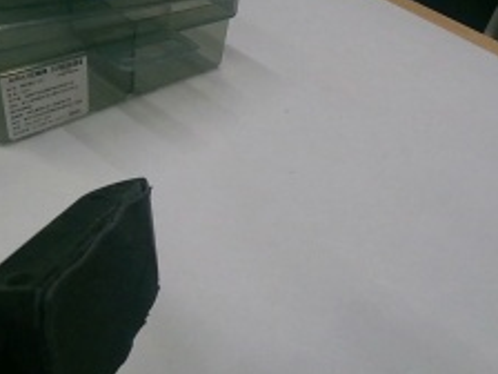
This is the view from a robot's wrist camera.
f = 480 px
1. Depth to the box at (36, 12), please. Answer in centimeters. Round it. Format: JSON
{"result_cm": 17}
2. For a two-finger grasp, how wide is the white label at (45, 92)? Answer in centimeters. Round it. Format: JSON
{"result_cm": 3}
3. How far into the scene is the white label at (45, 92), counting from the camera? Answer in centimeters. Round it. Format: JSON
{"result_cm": 19}
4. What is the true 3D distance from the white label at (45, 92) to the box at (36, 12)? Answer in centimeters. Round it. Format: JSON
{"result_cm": 3}
